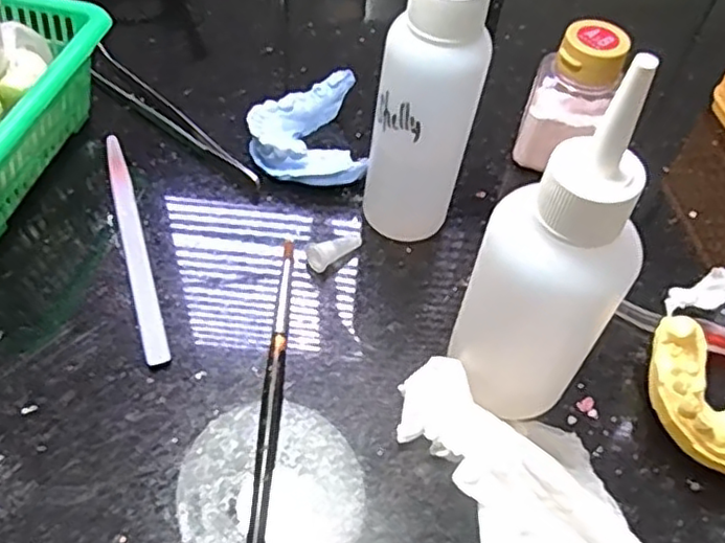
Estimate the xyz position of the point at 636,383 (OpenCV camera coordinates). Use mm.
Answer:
(111, 45, 280)

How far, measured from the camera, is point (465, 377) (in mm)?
252

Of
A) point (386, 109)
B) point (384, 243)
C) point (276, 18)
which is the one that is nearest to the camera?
point (386, 109)

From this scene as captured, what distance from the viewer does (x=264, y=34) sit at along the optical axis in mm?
645

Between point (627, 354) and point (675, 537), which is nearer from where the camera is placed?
point (675, 537)

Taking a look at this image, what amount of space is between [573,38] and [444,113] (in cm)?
8.8

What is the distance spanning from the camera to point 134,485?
23.8 centimetres

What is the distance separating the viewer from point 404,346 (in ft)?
0.93

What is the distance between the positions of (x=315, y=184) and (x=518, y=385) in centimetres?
14.0

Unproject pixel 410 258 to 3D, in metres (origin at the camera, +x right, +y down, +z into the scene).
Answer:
(0.022, -0.006, 0.312)

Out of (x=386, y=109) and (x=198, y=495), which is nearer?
(x=198, y=495)

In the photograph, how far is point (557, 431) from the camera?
0.26m

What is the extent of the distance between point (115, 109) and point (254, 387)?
185mm

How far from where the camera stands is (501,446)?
0.791ft

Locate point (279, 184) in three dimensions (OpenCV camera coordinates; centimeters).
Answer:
(-4.1, -4.3, 33.0)

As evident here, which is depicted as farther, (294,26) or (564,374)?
(294,26)

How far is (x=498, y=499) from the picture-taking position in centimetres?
23.3

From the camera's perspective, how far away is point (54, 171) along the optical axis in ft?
1.07

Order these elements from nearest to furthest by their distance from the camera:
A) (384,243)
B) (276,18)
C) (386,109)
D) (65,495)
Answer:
(65,495) < (386,109) < (384,243) < (276,18)

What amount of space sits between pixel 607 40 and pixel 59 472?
0.29m

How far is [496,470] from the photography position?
237mm

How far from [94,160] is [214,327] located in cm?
12.3

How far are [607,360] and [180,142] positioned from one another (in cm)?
22.8
